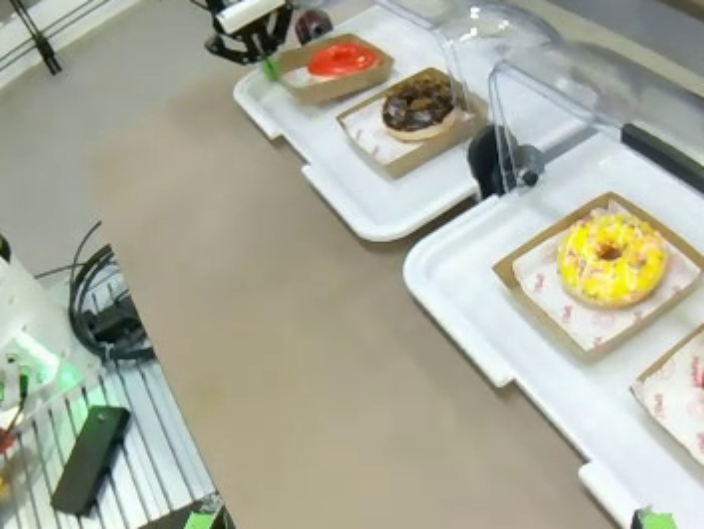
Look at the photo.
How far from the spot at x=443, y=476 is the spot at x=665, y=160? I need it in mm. Roughly 290 mm.
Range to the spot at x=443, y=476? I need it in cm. Roughly 54.2 cm.
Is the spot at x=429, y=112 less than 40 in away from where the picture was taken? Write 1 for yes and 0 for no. 1
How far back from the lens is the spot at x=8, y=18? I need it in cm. Roughly 363.8 cm.
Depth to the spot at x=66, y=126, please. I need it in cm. Roughly 313.1 cm.
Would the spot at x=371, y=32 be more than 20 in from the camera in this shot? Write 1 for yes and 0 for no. 1
